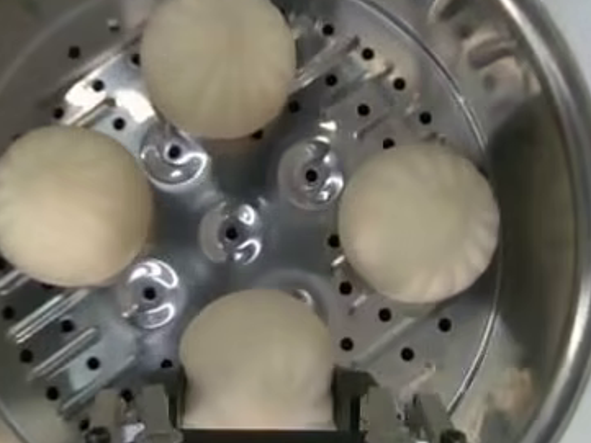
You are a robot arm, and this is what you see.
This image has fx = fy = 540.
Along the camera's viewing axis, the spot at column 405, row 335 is 0.275 m out.
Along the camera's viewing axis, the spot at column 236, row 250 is 0.272 m out.
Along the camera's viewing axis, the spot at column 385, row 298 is 0.278 m out.
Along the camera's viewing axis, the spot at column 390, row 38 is 0.295 m out.
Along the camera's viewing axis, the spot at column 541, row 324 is 0.231 m out.
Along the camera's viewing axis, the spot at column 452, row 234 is 0.240 m out.
